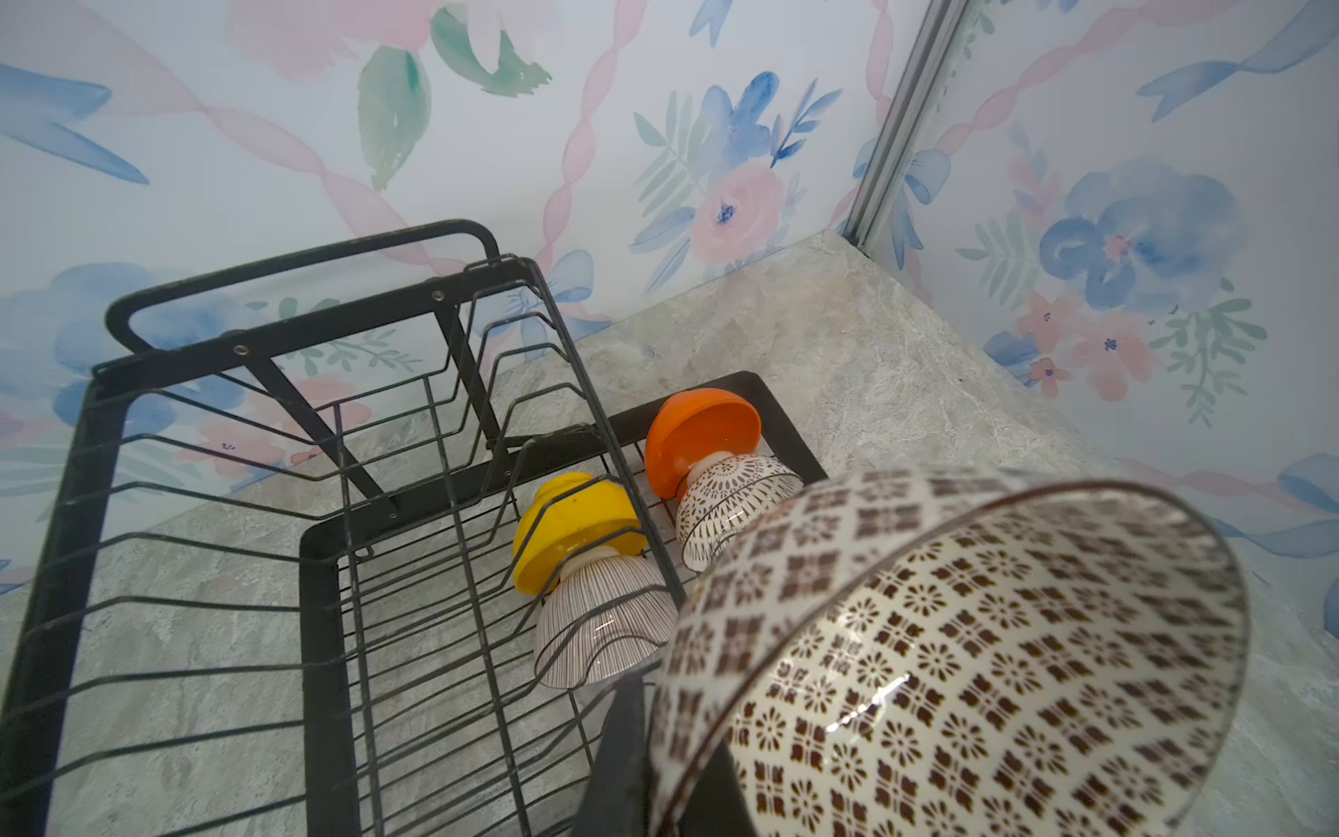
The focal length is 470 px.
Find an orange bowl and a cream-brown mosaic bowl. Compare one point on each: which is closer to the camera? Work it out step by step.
Orange bowl: at (704, 423), depth ~ 40.4 cm
Cream-brown mosaic bowl: at (959, 649), depth ~ 12.0 cm
Depths: 12.0 < 40.4
Answer: cream-brown mosaic bowl
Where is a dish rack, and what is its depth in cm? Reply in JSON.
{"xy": [244, 699], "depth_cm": 36.0}
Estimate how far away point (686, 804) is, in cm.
6.3
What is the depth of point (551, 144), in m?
0.404
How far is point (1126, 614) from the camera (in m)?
0.095
